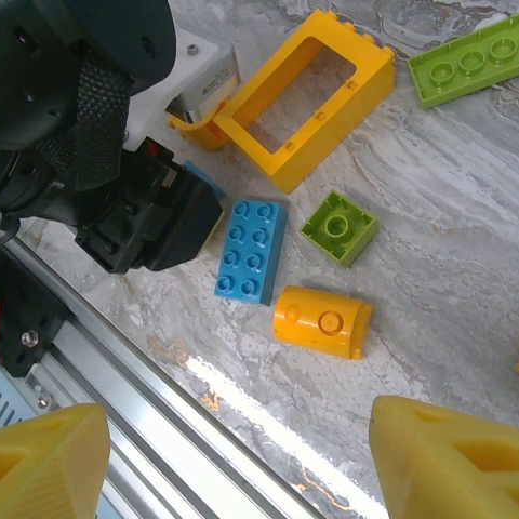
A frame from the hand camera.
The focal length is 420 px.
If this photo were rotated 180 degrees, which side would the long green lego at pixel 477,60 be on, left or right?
Left.
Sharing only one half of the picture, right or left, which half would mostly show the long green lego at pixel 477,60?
Right.
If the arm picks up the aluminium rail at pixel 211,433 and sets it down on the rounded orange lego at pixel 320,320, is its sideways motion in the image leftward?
No.
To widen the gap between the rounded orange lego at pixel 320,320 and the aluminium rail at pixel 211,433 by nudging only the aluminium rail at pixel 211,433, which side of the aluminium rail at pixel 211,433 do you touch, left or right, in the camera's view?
Right.
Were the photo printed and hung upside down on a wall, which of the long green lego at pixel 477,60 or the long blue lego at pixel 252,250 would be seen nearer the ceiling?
The long blue lego.
